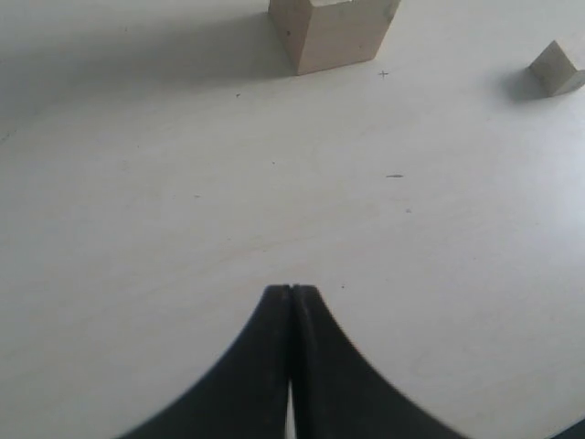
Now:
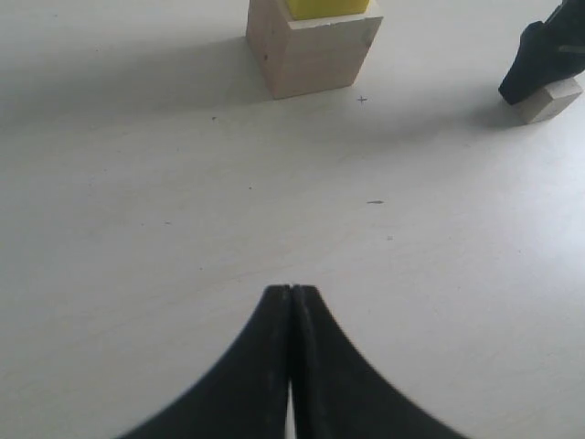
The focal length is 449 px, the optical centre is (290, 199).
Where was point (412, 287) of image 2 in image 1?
[428, 258]
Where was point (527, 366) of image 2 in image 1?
[539, 334]
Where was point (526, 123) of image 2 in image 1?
[551, 95]
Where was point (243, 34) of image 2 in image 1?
[266, 9]
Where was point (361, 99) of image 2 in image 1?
[383, 73]
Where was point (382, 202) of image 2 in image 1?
[401, 176]
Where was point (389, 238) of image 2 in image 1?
[407, 211]
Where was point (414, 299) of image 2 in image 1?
[430, 269]
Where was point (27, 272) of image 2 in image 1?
[70, 240]
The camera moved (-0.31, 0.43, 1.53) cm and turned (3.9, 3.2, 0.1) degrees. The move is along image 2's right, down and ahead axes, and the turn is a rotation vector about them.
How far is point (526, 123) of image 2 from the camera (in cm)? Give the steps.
Same point in image 1: (551, 95)
Lens distortion: small
Corrected for the turn = (551, 95) rotated by (-3.9, -3.2, -0.1) degrees = (515, 129)
Shift in x = 515 - 526 = -11 px
Pixels from centre = 515 - 290 = 225 px
Depth = (focal length · move right - pixels from centre · move ahead) / shift = (449 · (-0.31) - 225 · 1.53) / (-11) = (-139.19 - 344.25) / (-11) = -483.44 / (-11) = 43.9 cm
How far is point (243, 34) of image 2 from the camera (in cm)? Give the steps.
Same point in image 1: (266, 9)
Lens distortion: small
Corrected for the turn = (266, 9) rotated by (-3.9, -3.2, -0.1) degrees = (241, 43)
Shift in y = 43 - 34 = 9 px, too small to triangulate
Depth by eye ≈ 42.3 cm
